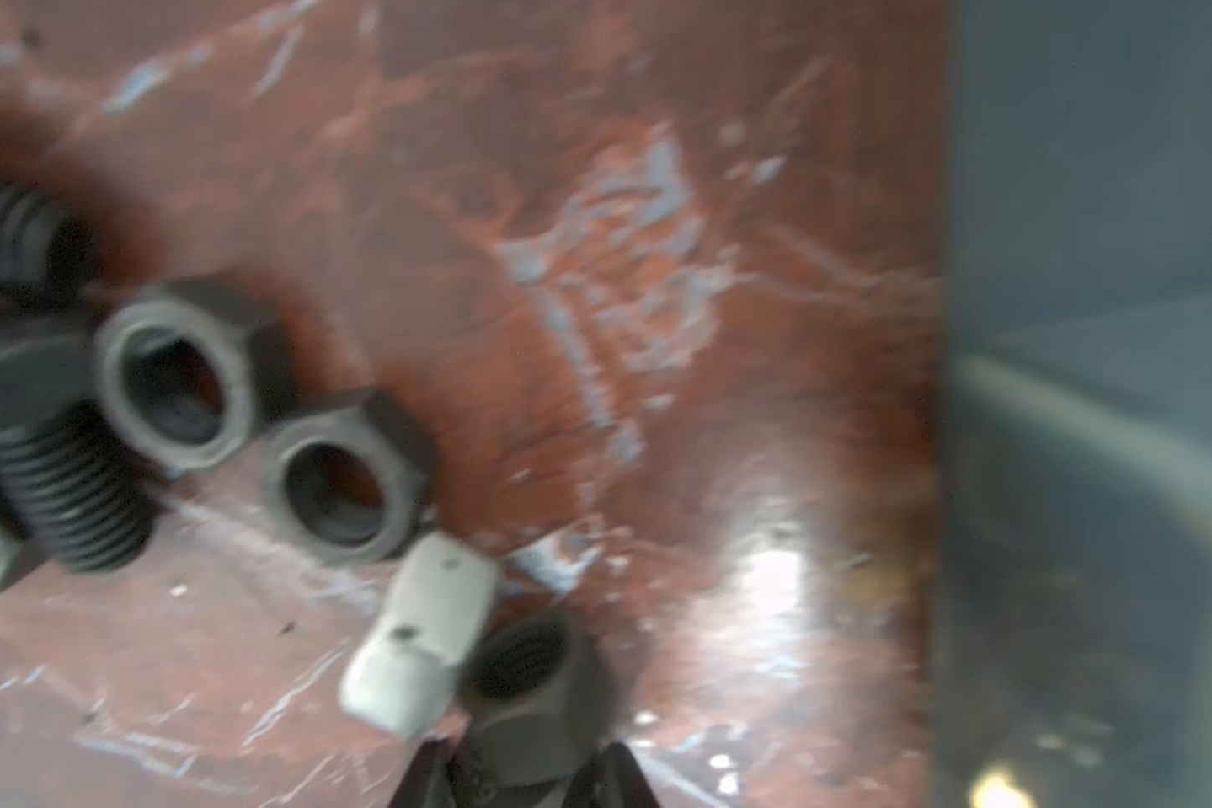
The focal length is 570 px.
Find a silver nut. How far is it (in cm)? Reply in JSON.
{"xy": [175, 333], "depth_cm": 7.2}
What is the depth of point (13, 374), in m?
0.07
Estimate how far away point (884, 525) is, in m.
0.08
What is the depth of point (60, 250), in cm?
7.0
